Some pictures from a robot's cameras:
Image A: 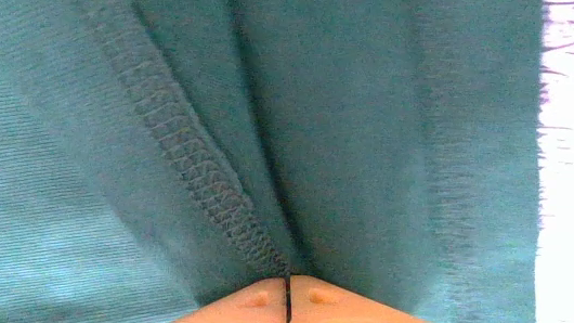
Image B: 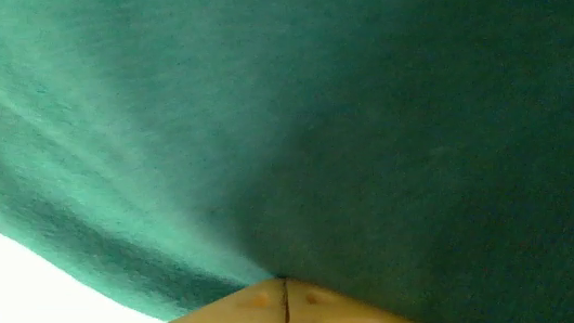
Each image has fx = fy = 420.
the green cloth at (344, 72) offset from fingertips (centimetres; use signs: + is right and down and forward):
[1.0, -5.1, 0.2]
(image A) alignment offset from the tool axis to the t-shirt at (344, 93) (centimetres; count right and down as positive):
[1.0, -4.6]
